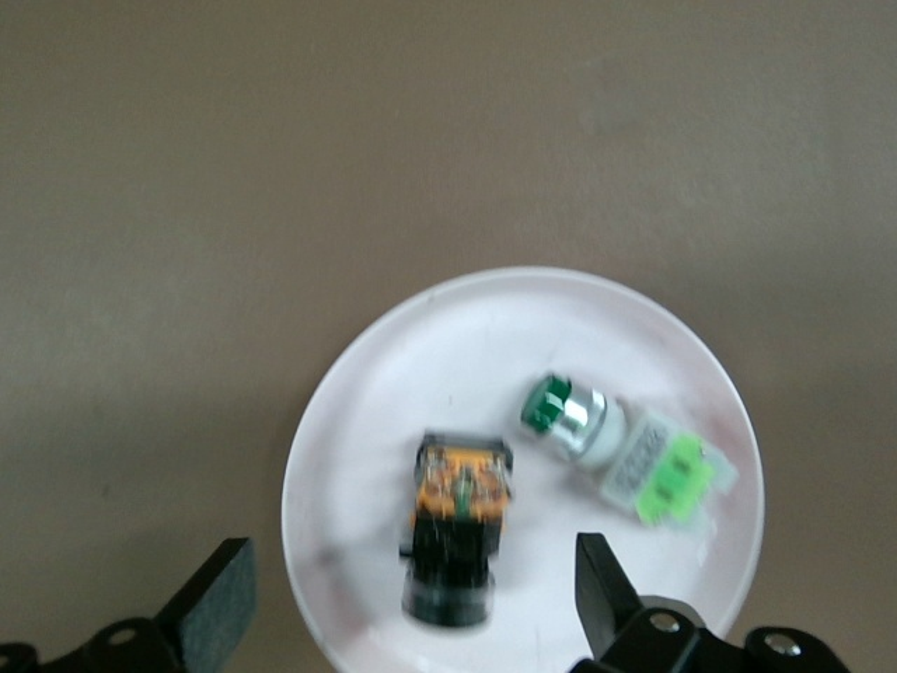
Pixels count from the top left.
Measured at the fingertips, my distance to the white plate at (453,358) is 0.08 meters.
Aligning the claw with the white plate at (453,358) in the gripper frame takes 0.01 meters to the right and 0.05 meters up.
